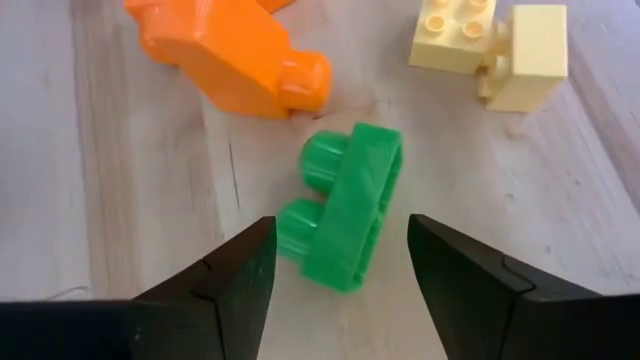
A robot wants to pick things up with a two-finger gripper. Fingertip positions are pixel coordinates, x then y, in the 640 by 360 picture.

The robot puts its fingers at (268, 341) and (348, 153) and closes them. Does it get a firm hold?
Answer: No

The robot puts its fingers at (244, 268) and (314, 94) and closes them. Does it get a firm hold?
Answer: No

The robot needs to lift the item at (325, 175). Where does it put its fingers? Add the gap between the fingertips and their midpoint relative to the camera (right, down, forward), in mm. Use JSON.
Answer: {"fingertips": [[276, 185], [410, 227]], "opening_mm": 63, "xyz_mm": [10, 12, 145]}

